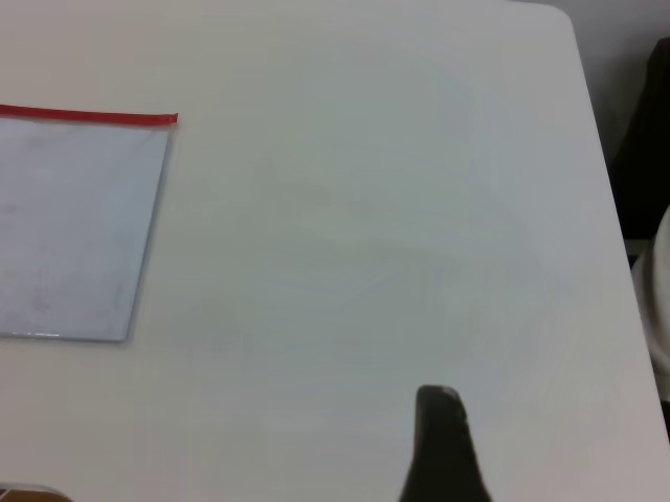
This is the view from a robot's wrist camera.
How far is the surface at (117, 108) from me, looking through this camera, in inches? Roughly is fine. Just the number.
24
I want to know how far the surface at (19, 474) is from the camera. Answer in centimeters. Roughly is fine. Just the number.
44
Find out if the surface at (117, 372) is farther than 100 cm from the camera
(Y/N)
N
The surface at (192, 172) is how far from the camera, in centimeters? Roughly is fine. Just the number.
59
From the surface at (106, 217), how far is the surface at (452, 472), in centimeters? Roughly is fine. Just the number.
51
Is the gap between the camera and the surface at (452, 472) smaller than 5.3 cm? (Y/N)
N
